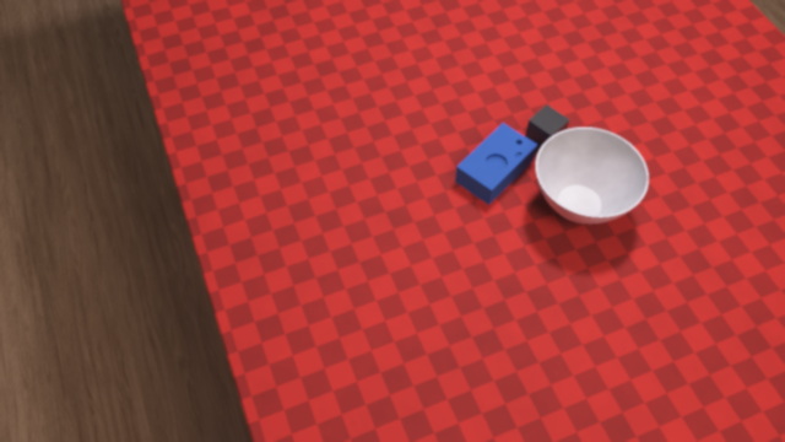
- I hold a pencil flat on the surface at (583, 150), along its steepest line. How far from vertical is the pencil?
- 28°
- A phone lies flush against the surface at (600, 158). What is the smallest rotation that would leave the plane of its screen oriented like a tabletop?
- 61°
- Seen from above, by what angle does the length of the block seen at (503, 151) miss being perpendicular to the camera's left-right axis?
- 42°
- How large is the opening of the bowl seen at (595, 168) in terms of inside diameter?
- 12 centimeters
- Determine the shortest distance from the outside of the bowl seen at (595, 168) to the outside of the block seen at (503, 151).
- 3 centimeters
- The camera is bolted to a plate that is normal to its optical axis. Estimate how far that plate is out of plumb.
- 57°
